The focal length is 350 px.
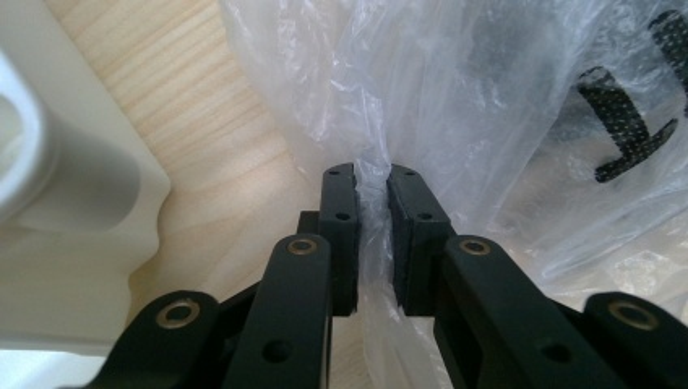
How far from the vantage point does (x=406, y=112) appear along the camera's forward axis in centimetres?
10.6

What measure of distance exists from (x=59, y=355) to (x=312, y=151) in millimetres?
106

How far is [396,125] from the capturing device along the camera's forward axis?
0.11m

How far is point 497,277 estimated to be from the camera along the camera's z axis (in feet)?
0.21

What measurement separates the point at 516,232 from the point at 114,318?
0.11 meters

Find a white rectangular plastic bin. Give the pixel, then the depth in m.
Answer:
[73,211], 0.056 m

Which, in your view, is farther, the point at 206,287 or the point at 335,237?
the point at 206,287

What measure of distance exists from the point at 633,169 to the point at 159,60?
0.16m

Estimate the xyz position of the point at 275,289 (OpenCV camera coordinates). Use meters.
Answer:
(-0.012, 0.017, 0.062)

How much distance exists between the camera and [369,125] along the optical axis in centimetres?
10.5

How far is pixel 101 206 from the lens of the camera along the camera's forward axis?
0.06m

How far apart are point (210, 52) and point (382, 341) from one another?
0.12 m

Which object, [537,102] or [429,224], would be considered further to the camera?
[537,102]

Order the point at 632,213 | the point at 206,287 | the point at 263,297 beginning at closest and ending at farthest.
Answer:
the point at 263,297, the point at 632,213, the point at 206,287

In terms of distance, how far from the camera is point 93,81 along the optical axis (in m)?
0.13

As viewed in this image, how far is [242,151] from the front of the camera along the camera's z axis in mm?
128

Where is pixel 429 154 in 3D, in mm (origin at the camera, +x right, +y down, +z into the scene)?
(25, -12, 104)

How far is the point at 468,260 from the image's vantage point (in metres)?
0.07
